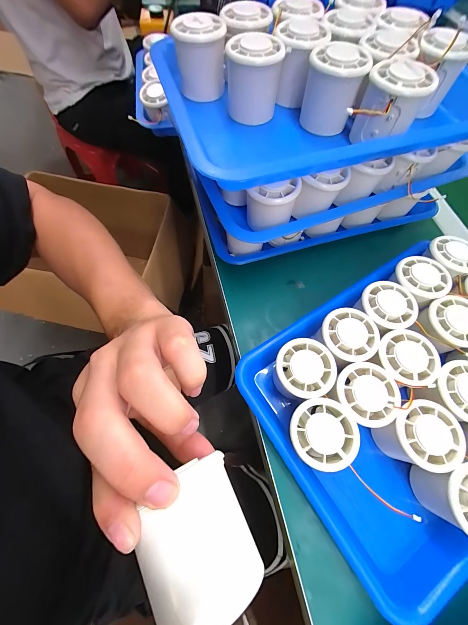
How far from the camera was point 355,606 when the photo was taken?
0.723 feet

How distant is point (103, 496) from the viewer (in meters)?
0.11

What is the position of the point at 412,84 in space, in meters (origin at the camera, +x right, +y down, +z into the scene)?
(0.152, -0.194, 0.216)

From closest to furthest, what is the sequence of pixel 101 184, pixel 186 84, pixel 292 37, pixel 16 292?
pixel 292 37, pixel 186 84, pixel 16 292, pixel 101 184

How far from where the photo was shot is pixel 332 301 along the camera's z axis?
1.010 feet

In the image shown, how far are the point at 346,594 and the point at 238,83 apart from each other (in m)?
0.50

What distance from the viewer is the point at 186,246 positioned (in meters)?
0.91

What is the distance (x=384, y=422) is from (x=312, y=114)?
0.32m

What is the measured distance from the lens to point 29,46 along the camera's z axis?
65.1 centimetres

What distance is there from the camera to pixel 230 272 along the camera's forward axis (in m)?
0.34

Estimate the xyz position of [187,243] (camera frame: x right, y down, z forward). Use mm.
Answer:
(-166, -243, 896)

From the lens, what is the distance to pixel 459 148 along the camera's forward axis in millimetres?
293

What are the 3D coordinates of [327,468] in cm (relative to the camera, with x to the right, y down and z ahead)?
(7.8, 13.0, 21.2)

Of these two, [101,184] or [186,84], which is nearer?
[186,84]

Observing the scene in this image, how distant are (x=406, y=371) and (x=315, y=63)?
11.97 inches

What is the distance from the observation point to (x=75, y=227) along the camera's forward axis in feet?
0.87

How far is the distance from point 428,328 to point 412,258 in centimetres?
8.5

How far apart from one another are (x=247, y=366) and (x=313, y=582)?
0.645 feet

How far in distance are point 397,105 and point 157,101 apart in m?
0.36

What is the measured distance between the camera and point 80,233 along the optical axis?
262 mm

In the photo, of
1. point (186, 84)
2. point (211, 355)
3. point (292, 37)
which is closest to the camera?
point (292, 37)

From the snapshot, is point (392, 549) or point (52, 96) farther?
point (52, 96)
